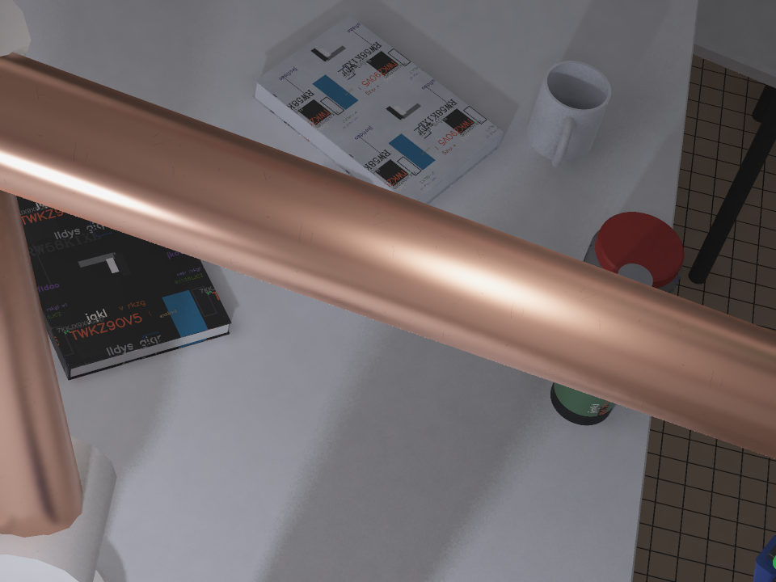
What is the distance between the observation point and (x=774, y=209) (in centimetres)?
299.0

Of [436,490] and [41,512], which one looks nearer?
[41,512]

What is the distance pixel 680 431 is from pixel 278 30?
41.56 inches

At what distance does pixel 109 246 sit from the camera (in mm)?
1699

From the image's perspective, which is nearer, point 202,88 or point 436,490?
point 436,490

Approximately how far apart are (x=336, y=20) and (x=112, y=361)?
0.492 m

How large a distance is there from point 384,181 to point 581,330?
74.8 cm

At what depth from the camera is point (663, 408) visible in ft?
3.582

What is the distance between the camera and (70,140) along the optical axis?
3.227 ft

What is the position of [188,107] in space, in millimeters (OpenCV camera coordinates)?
(-195, -179, 1837)

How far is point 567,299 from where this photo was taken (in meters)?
1.059

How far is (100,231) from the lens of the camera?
170.7 cm

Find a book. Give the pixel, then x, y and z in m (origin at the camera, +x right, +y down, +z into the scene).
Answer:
(377, 113), at (-0.011, -0.174, 1.840)

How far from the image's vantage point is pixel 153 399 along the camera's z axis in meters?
1.630

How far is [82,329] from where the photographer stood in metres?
1.640

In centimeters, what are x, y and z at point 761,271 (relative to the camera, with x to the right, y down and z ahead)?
(57.8, -3.1, 290.9)

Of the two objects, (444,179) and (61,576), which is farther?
(444,179)

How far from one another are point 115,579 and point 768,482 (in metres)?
1.381
